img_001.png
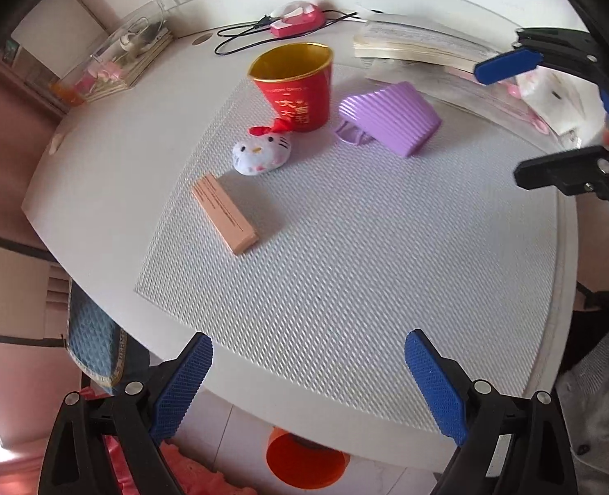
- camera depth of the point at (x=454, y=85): 21 centimetres
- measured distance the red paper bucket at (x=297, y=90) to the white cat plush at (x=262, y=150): 6 centimetres
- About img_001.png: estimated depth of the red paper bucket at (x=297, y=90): 18 centimetres
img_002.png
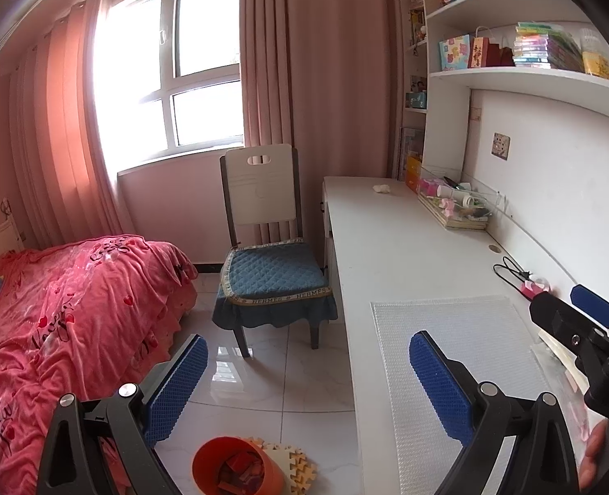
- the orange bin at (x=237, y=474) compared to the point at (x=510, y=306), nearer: the point at (x=510, y=306)
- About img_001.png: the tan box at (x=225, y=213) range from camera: 21 centimetres
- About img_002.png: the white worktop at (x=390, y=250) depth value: 62 centimetres
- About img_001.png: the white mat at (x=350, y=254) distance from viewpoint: 19 centimetres
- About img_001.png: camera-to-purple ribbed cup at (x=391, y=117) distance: 17 centimetres
